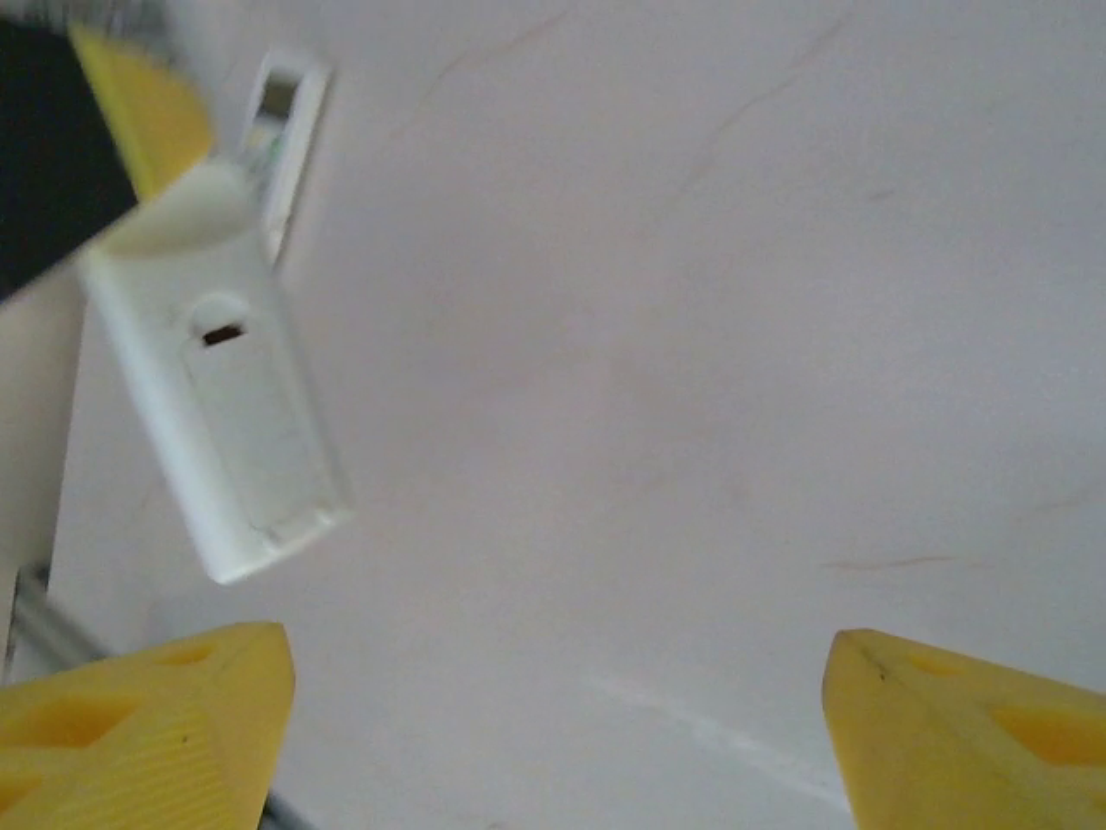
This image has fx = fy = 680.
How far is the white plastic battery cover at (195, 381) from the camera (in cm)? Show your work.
True size ≈ 4.4 cm
Endpoints: (136, 406), (292, 341)
Size in pixels = √((292 − 136)² + (406 − 341)²) = 169 px
Depth = focal length × true size ÷ size in pixels = 680 × 4.4 ÷ 169 = 17.7 cm
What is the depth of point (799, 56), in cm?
23.7
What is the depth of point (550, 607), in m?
0.283
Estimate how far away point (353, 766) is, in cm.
34.8
